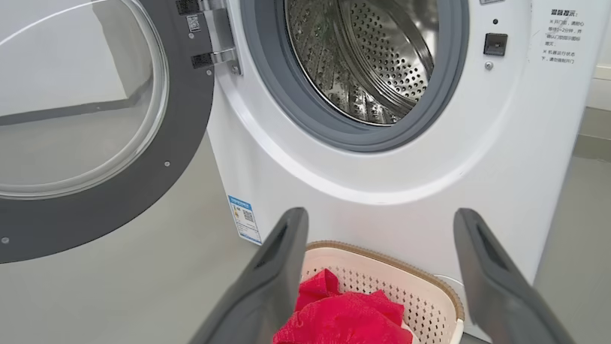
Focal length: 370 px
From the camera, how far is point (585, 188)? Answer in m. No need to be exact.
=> About 0.89 meters
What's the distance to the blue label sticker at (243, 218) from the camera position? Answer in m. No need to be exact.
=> About 0.82 meters
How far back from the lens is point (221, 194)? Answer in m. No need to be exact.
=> About 1.11 meters
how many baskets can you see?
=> just one
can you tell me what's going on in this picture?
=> a gripper is reaching over a light-coloured basket with red fabric in it, in front of a white front-loading washing machine with its door open.
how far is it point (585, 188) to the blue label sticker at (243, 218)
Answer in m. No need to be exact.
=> About 0.90 meters
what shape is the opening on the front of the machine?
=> it's round.
